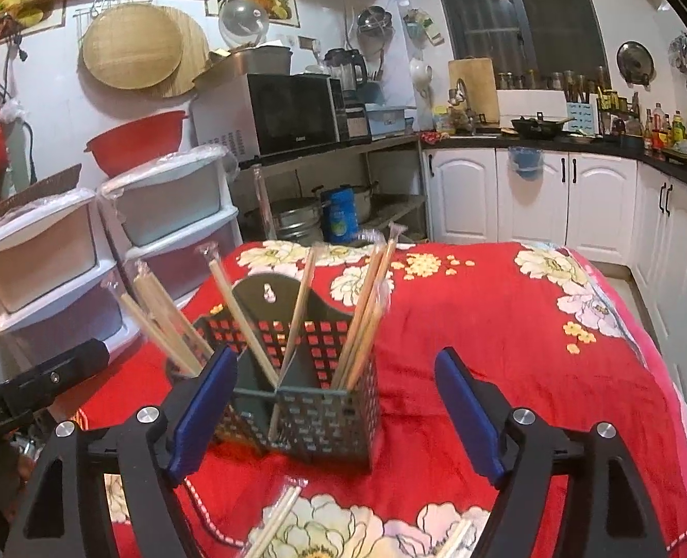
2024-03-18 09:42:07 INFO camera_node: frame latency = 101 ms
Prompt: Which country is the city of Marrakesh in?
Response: Marrakesh is in Morocco.

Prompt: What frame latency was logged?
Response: 101 ms

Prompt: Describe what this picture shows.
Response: Two gripper fingers reach over a table with a red floral cloth, where a dark plastic basket holds wrapped chopsticks, with a kitchen in the background.

Prompt: Is the point at column 395, row 141 more than 2500 millimeters from where the picture was taken?
Response: No.

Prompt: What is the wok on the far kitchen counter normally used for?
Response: Cooking or frying food

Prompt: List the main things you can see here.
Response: A divided basket, wrapped chopsticks, a red floral cloth, plastic drawers, a microwave, a red bowl, white cabinets and a black gripper.

